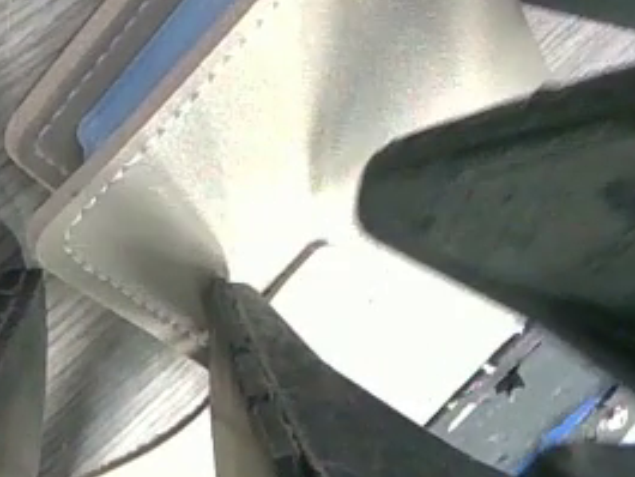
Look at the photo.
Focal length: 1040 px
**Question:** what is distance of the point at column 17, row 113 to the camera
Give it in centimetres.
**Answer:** 13.1 cm

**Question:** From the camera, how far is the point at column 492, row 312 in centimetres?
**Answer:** 26.9 cm

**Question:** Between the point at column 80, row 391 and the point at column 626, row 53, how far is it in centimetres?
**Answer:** 15.4 cm

